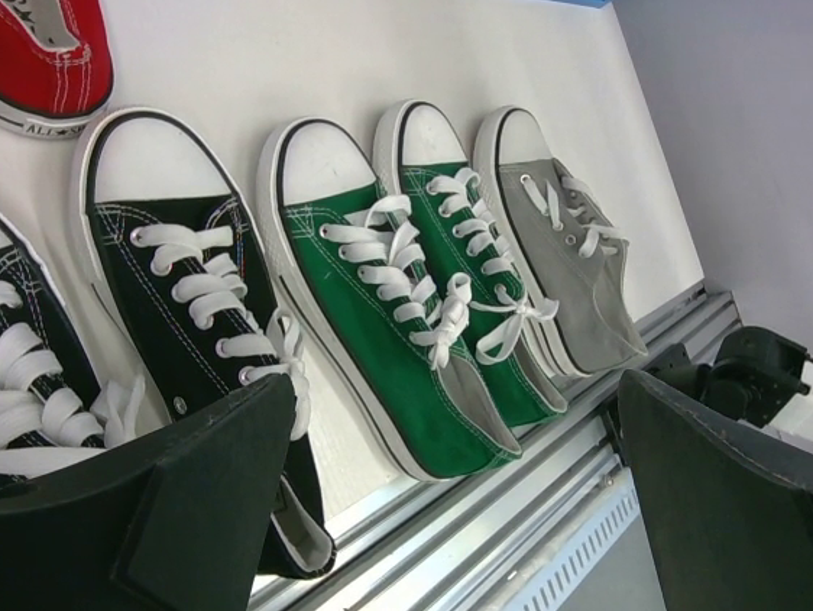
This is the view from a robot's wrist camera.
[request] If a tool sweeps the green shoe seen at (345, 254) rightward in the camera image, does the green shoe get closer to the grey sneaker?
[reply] Yes
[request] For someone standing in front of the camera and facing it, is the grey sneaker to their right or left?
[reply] Left
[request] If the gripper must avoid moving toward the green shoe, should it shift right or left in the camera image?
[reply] Right
